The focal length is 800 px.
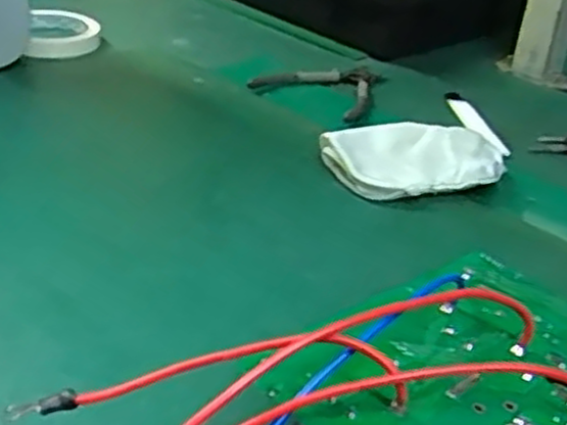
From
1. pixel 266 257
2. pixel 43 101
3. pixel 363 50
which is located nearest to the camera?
pixel 266 257

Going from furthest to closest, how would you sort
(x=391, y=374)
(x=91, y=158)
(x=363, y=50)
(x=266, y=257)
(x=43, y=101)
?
1. (x=363, y=50)
2. (x=43, y=101)
3. (x=91, y=158)
4. (x=266, y=257)
5. (x=391, y=374)

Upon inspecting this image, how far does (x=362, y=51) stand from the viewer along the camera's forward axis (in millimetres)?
855

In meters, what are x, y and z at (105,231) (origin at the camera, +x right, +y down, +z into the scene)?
(-0.114, 0.012, 0.518)

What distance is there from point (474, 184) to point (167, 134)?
24.6 cm

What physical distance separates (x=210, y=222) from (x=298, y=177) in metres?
0.091

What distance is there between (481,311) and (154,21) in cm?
59.3

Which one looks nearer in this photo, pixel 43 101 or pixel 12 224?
pixel 12 224

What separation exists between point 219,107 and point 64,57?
0.173 m

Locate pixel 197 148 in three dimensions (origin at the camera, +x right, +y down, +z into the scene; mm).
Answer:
(-67, -50, 623)

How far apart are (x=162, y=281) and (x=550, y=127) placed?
1.302 ft

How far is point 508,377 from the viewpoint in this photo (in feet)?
1.066

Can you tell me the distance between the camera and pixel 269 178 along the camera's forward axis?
0.583 metres

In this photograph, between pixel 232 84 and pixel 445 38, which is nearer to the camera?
pixel 232 84

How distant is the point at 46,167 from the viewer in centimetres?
59.1

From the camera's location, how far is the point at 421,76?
797mm

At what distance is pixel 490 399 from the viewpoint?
0.314m

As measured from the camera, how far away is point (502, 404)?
0.312m

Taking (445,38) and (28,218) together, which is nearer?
(28,218)

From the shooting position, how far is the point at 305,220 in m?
0.535

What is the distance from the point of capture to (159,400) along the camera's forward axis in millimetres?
361

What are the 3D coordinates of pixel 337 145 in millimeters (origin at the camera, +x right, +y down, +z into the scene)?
(40, -49, 583)

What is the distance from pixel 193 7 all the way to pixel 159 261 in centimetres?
49.6
